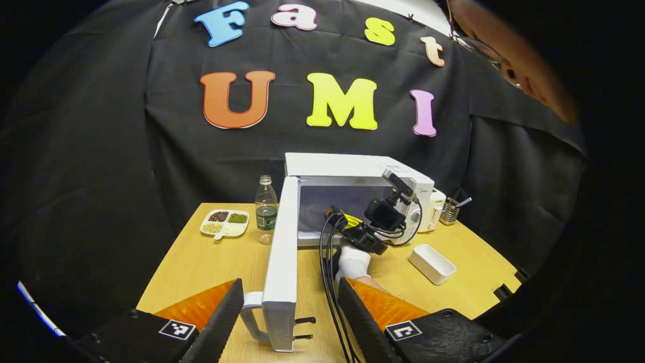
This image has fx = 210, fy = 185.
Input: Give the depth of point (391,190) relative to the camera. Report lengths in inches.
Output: 21.2 inches from the camera.
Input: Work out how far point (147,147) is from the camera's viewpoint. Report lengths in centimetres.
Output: Roughly 55.8 centimetres from the viewpoint.
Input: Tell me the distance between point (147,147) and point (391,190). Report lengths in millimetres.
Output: My estimate is 886 millimetres.
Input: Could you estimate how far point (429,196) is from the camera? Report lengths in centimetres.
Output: 50.8 centimetres from the camera.
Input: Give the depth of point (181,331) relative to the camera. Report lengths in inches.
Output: Point (181,331) sits about 1.9 inches away.
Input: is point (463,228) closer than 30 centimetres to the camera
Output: No.
